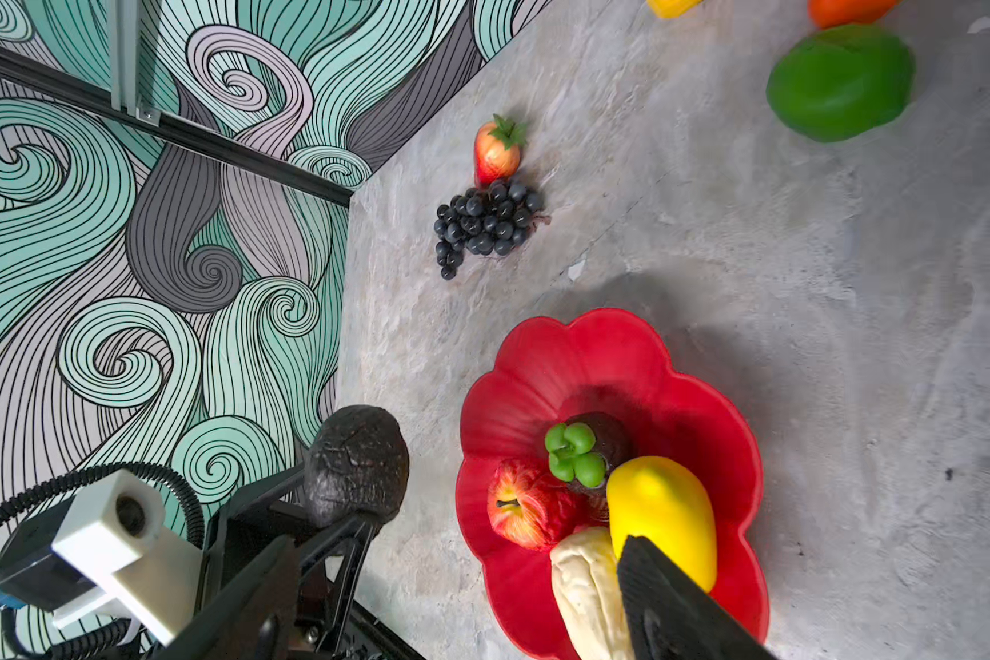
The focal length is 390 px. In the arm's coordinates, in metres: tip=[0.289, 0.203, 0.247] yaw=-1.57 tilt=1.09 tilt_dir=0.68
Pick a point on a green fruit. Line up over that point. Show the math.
Green fruit: pixel (843, 79)
Going straight down, the gripper lands at: (726, 500)
Offset right in the picture ≈ 0.092 m
Offset up in the picture ≈ 0.199 m
Picture right, in the arm's axes = (cos(yaw), sin(yaw)) = (cos(-1.57), sin(-1.57)) = (0.001, -1.000)
Picture up, in the arm's axes = (-sin(yaw), cos(yaw)) = (1.000, 0.001)
Move = offset right × picture right + offset up × picture up = 0.092 × (0.001, -1.000) + 0.199 × (1.000, 0.001) = (0.199, -0.092) m
New position = tip + move = (0.289, 0.203) + (0.199, -0.092) = (0.488, 0.111) m
Length of the move = √(0.199² + (-0.092)²) = 0.219 m
Lined up to begin with (within 0.02 m)? 0.219 ≥ 0.02, so no
